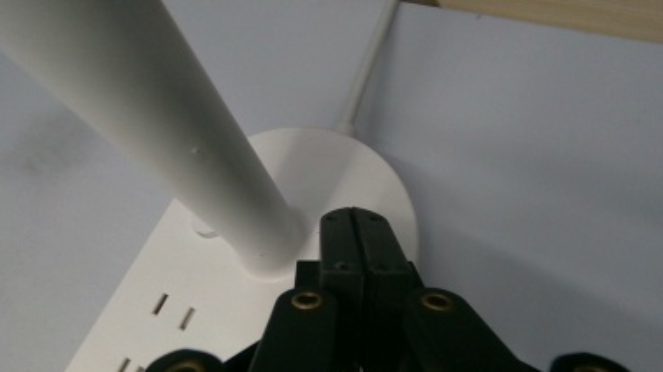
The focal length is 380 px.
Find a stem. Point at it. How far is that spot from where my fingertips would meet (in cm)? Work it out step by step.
Where the fingertips would meet: at (341, 232), depth ≈ 11.2 cm
Stem: at (167, 123), depth ≈ 6.5 cm
Forward = object depth - fingertip depth = 6.5 - 11.2 = -4.7 cm
Right of the fingertips ≈ -3.3 cm
Down from the fingertips ≈ -2.1 cm
Straight-line distance = sqrt(forward^2 + right^2 + down^2) = sqrt((-4.7)^2 + (-3.3)^2 + (-2.1)^2) = 6.1 cm
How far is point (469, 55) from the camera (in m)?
0.189
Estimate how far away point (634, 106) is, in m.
0.158
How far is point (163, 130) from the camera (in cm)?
6.5
